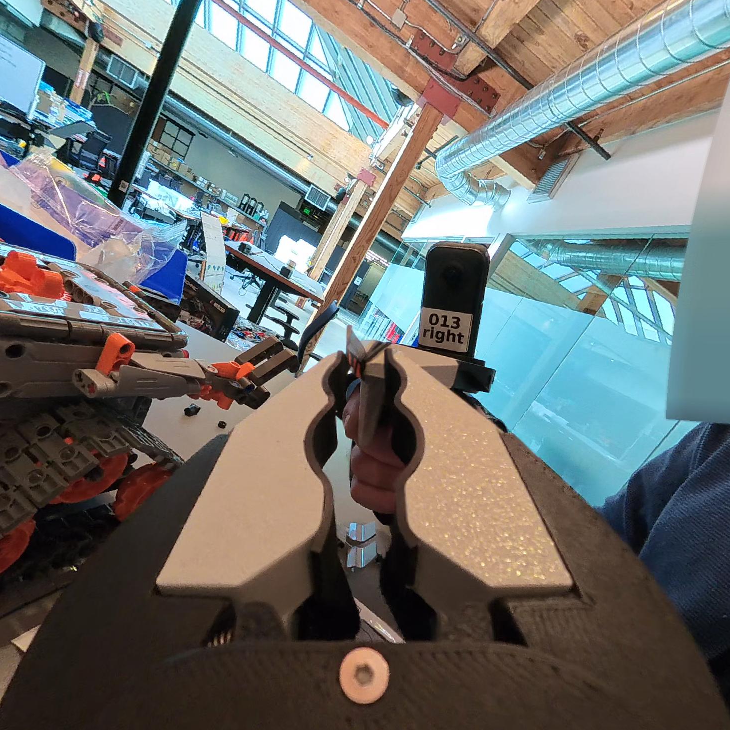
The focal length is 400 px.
**Question:** So how far away from us is point (580, 379) in this picture? No need to be exact.
**Answer:** 2.7 meters

**Question:** Seen from the camera, which is farther off, the grey-and-orange brick model near (17, 384) or point (676, 583)?
**Answer:** point (676, 583)

**Question:** For point (524, 185) and point (625, 621), how much farther from the camera is the first? No need to be exact.
**Answer:** 4.1 meters

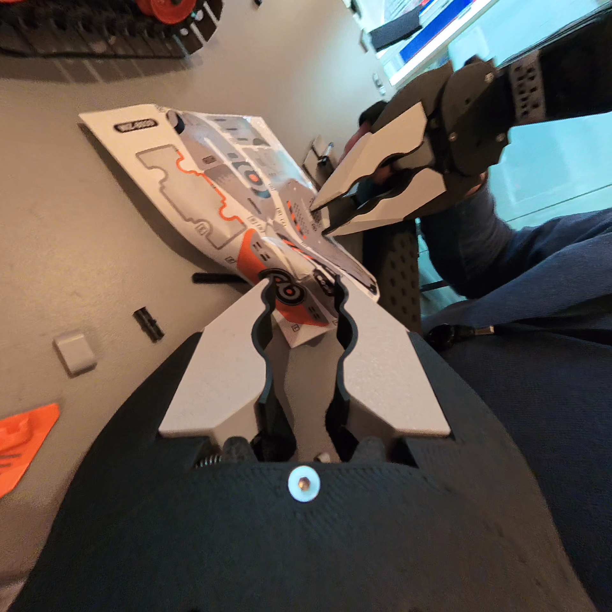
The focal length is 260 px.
**Question:** So how far away from us is the grey table near (76, 231) in this picture? No need to be exact.
**Answer:** 0.1 meters

**Question:** Seen from the camera, which is farther off, the grey tile near (74, 353) or the small black pin near (148, 324)?
**Answer:** the small black pin

